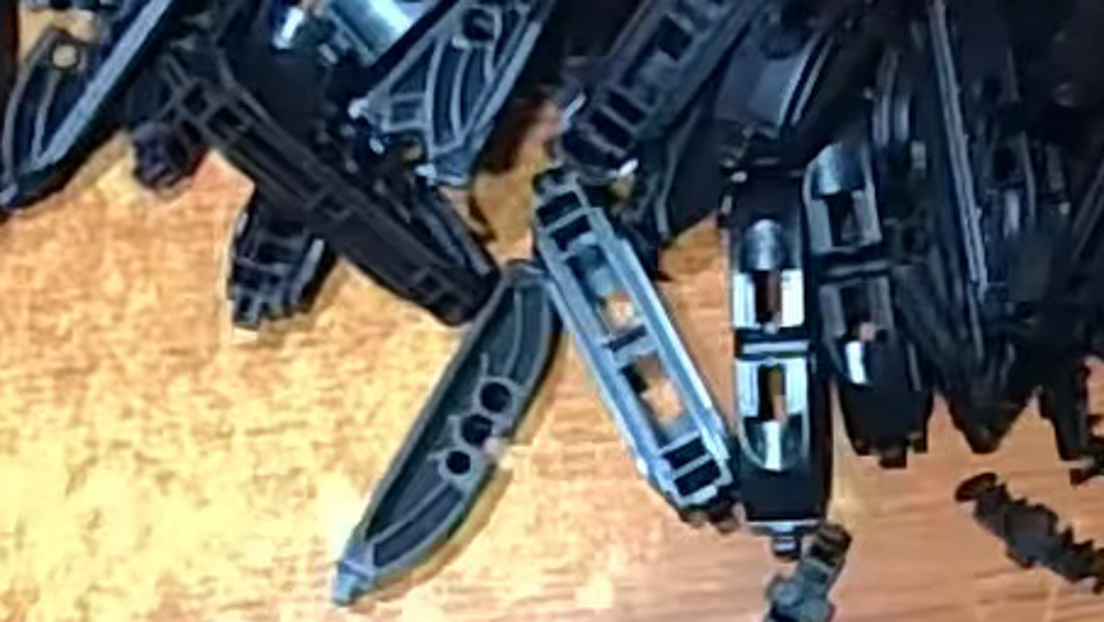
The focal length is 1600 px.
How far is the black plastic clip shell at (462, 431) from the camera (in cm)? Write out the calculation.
Opposite edges: (537, 266), (343, 605)
True span ≈ 8.3 cm
Apparent span = √((537 - 343)² + (605 - 266)²) = 391 px
Depth = focal length × true span / apparent span = 1600 × 8.3 / 391 = 34.0 cm
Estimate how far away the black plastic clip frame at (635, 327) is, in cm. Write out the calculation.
Opposite edges: (545, 177), (723, 522)
True span ≈ 8.4 cm
Apparent span = √((723 - 545)² + (522 - 177)²) = 388 px
Depth = focal length × true span / apparent span = 1600 × 8.4 / 388 = 34.6 cm
